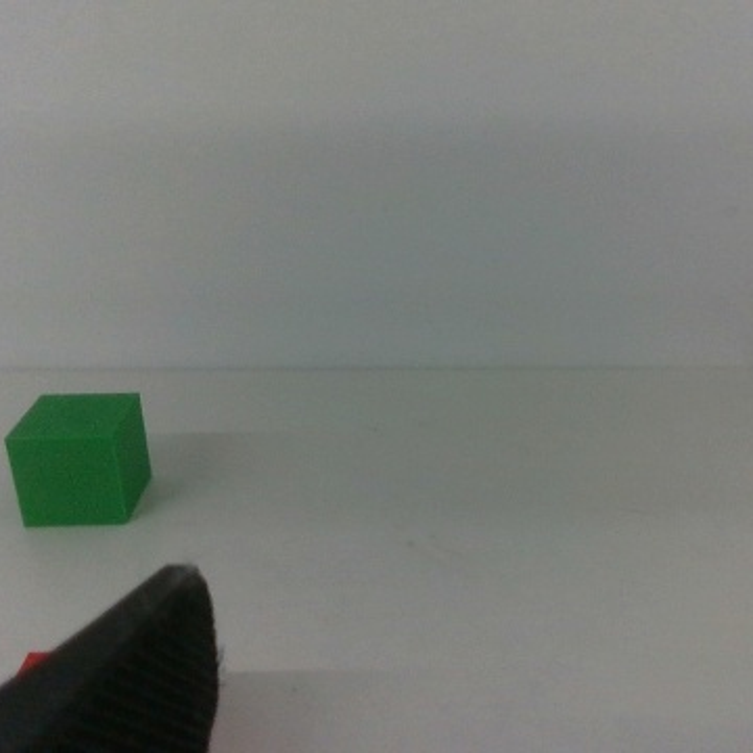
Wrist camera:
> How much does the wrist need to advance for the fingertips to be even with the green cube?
319 millimeters
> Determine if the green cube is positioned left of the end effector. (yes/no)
yes
